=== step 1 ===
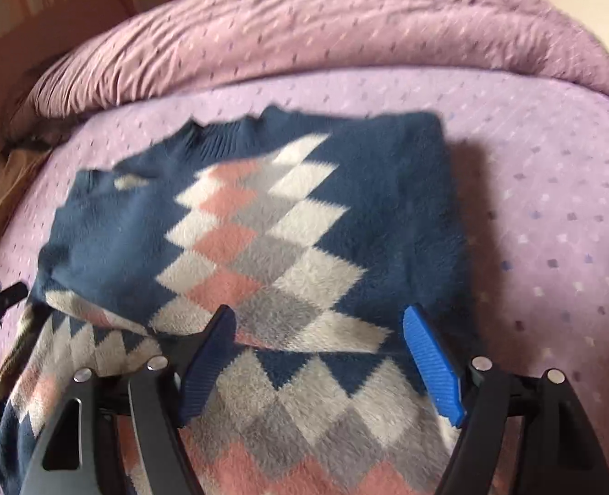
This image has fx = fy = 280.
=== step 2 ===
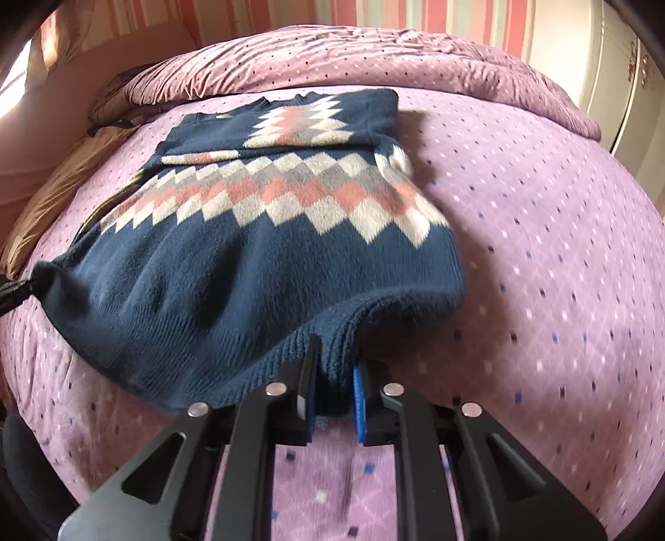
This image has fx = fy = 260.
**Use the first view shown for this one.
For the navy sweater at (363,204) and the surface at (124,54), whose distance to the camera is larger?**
the surface at (124,54)

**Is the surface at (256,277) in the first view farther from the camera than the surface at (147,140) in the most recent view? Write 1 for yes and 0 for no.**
0

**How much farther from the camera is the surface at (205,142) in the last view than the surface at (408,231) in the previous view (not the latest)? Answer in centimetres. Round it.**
18 cm

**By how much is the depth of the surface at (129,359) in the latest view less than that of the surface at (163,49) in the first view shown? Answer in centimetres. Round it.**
23 cm

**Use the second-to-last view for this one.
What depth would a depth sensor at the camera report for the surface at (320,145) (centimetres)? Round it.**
approx. 22 cm

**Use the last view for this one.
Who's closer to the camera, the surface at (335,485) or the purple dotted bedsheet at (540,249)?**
the surface at (335,485)

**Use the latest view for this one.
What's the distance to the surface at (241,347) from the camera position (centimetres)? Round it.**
approx. 16 cm

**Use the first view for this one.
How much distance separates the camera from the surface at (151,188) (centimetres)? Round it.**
approx. 27 cm

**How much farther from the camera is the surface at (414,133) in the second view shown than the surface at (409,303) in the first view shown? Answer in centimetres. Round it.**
22 cm

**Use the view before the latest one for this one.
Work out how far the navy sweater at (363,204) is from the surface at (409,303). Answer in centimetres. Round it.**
approx. 7 cm

